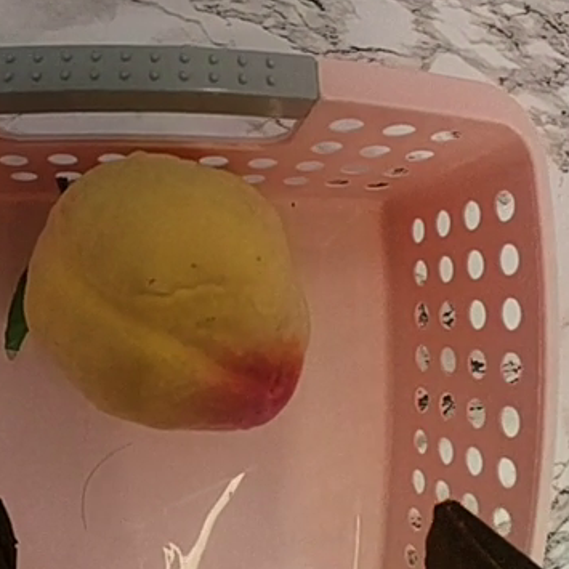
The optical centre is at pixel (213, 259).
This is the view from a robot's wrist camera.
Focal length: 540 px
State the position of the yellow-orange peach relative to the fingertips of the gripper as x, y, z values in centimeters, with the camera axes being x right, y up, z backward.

(-1.2, 4.6, -2.3)

